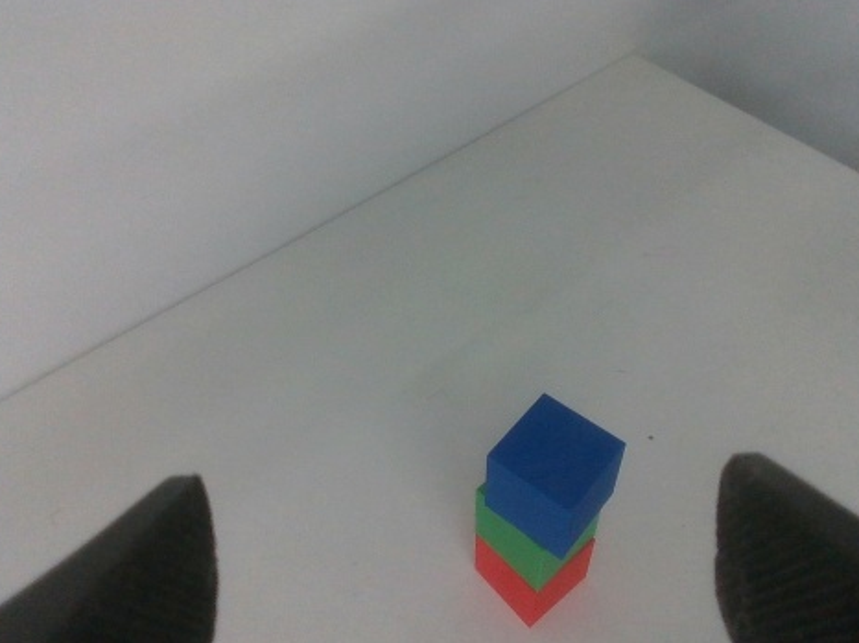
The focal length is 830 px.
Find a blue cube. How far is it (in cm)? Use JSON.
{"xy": [552, 463], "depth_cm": 39.6}
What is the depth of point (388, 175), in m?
0.735
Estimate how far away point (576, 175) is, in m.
0.803
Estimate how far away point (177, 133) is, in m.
0.586
